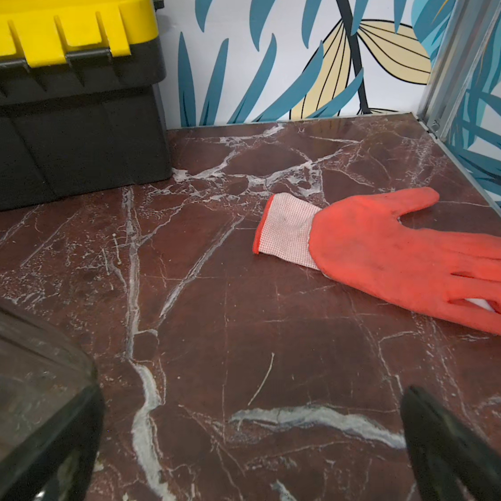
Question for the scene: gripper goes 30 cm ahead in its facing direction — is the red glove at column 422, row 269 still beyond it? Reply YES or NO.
NO
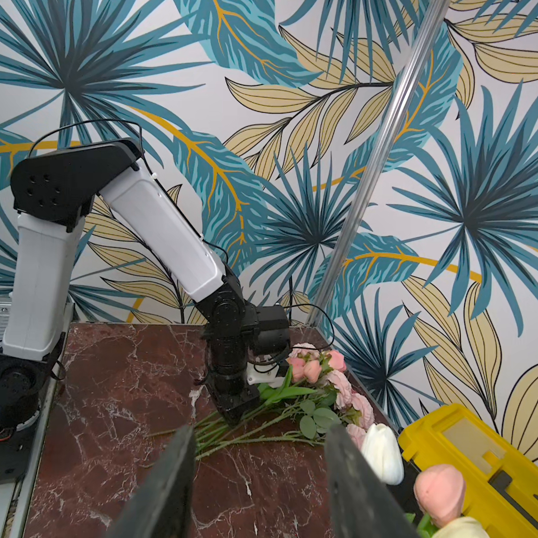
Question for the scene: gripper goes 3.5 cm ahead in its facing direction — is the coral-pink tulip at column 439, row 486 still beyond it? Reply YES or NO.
YES
